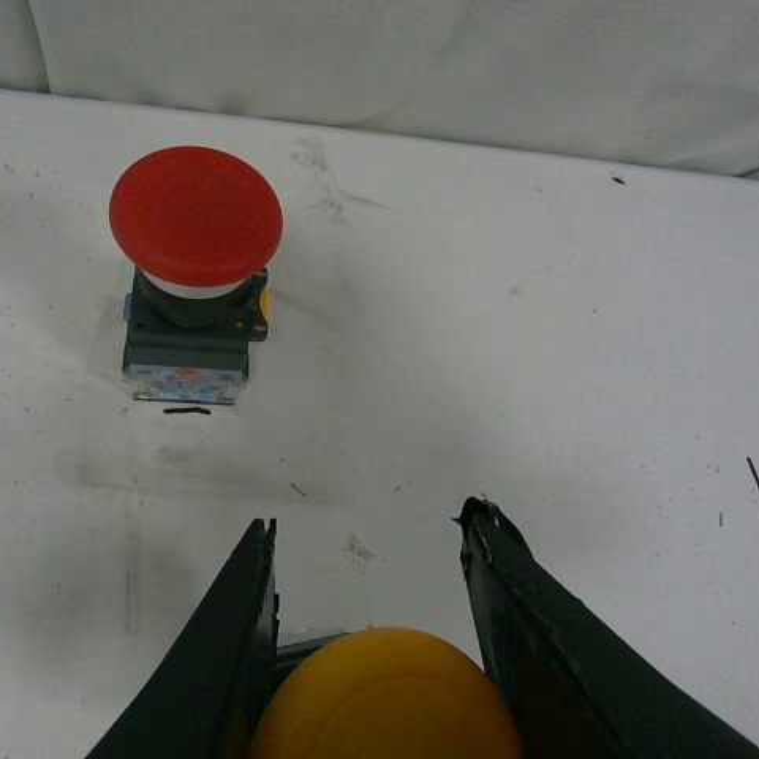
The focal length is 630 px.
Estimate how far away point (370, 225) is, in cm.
24.5
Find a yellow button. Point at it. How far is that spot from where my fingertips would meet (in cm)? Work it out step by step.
Where the fingertips would meet: at (339, 528), depth: about 10.0 cm
Yellow button: at (385, 696), depth: about 7.2 cm
Forward = object depth - fingertip depth = 7.2 - 10.0 = -2.8 cm
Right of the fingertips: about 0.3 cm
Down from the fingertips: about 1.3 cm
Distance = sqrt(forward^2 + right^2 + down^2) = sqrt((-2.8)^2 + 0.3^2 + 1.3^2) = 3.1 cm
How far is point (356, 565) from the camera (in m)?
0.186
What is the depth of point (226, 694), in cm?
6.4
